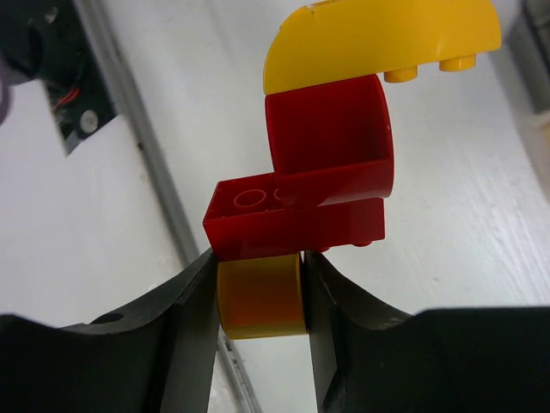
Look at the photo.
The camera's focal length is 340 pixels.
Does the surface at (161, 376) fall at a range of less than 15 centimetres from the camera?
yes
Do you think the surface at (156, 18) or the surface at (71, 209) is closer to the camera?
the surface at (156, 18)
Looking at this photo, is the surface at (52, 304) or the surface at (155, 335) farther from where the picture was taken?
the surface at (52, 304)
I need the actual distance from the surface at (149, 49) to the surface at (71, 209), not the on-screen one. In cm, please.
approximately 25.9 centimetres
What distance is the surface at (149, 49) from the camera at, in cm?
approximately 42.1 centimetres
